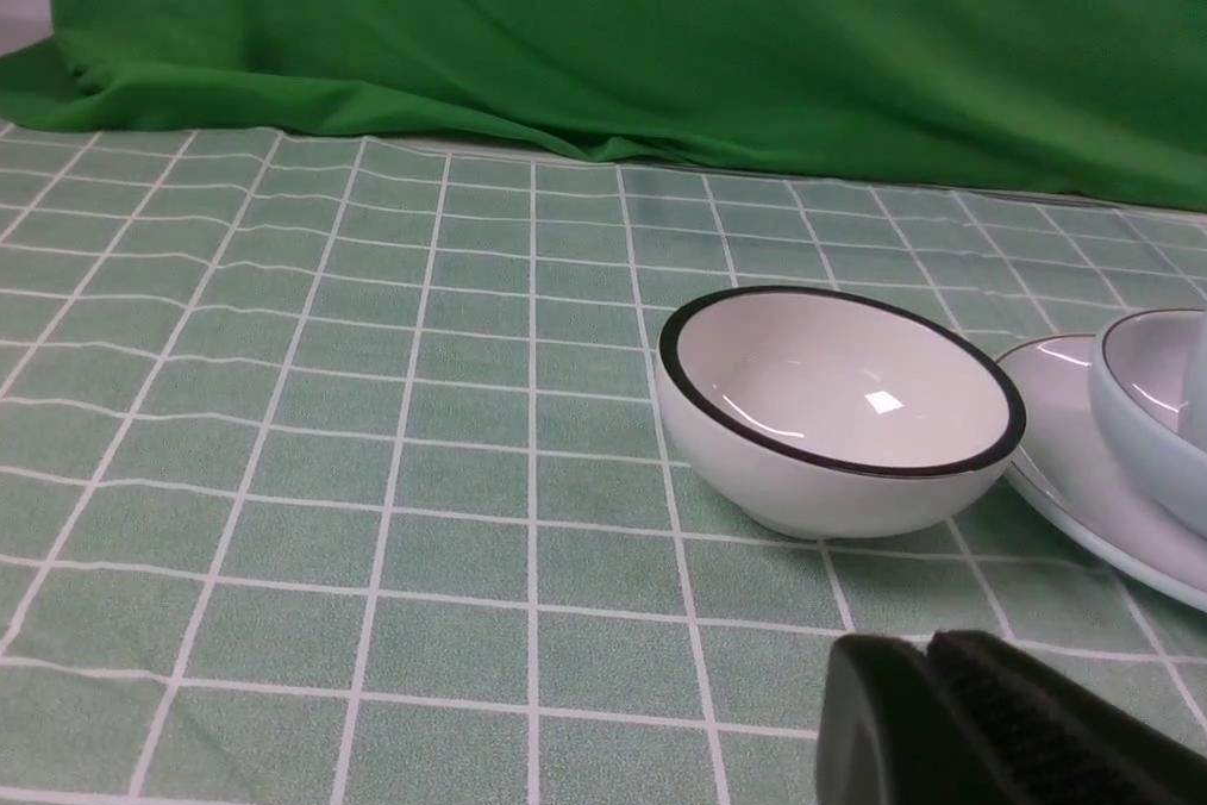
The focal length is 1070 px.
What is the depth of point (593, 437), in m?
0.398
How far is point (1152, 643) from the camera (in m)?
0.334
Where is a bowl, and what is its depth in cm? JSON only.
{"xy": [844, 418], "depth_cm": 38.2}
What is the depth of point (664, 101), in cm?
61.8
